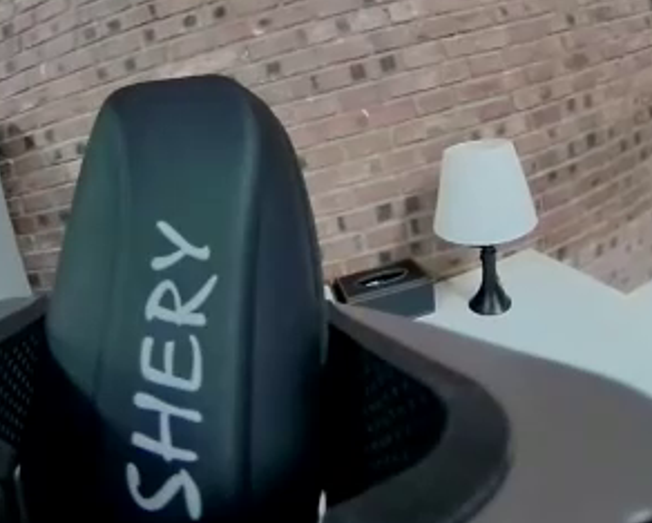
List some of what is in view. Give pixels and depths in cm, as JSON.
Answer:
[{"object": "black oblong case", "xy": [181, 343], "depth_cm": 7.0}]

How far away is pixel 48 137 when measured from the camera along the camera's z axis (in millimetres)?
655

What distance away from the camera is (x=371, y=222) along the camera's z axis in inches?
36.13

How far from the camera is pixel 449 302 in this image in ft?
3.003

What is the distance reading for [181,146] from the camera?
0.255 feet

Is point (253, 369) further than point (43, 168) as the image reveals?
No

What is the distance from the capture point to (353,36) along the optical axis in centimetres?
73.8

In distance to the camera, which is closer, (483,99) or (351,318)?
(351,318)

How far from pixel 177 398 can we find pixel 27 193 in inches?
40.62

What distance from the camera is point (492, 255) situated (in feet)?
2.672

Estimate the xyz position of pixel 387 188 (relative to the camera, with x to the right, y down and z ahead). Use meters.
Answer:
(0.161, -0.177, 0.894)

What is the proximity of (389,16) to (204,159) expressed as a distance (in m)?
0.897

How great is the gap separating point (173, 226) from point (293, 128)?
781mm

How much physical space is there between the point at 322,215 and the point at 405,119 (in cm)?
32.0

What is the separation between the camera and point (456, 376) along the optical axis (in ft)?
0.244

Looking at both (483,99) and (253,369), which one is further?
(483,99)

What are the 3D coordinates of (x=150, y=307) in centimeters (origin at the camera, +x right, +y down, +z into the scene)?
(-3.6, 1.2, 6.9)

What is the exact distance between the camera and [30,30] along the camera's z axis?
0.521 m
